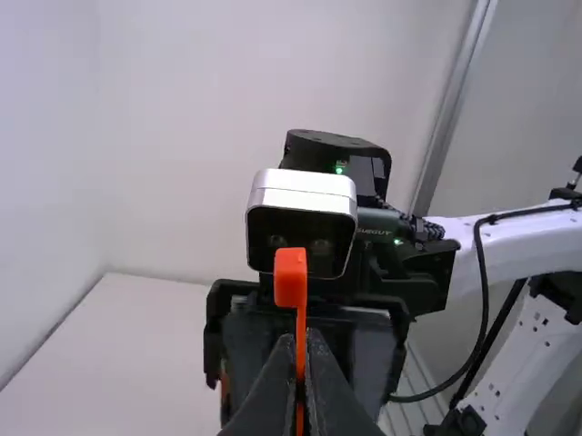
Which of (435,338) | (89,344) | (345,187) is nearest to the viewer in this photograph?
(345,187)

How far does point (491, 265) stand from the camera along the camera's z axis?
0.30 metres

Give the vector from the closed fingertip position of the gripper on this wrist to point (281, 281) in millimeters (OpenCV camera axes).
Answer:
(-4, -21, -15)

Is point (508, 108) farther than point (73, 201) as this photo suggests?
Yes

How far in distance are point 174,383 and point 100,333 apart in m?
0.21

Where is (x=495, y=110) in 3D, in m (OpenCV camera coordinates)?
(0.458, -0.259, 0.822)

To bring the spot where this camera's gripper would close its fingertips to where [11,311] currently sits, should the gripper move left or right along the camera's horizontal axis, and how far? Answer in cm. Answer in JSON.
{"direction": "left", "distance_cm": 49.5}

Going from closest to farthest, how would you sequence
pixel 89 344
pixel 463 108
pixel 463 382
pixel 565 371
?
pixel 565 371 < pixel 89 344 < pixel 463 108 < pixel 463 382

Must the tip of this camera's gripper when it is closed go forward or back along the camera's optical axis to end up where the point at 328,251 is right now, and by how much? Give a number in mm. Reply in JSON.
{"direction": "forward", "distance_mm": 54}

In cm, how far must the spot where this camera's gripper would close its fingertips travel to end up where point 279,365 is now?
2.3

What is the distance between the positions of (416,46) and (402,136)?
0.647ft

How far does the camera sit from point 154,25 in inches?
29.13

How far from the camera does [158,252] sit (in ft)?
3.09

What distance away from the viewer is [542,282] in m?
0.40

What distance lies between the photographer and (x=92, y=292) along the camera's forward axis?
0.86m

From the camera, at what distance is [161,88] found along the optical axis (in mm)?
786

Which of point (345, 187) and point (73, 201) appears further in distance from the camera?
point (73, 201)

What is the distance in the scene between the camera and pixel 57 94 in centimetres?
65.7

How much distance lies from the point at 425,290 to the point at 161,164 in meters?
0.75

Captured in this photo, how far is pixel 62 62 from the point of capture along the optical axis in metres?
0.66

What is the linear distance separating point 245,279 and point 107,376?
412mm

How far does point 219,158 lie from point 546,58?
777 millimetres

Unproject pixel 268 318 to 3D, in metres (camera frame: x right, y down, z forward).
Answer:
(-0.013, 0.043, 0.156)

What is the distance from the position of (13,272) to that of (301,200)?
67.8cm

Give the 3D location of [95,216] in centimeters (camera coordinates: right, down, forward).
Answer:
(-50.3, -1.2, 86.9)

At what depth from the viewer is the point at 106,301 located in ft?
2.76

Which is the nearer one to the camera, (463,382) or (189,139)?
(189,139)
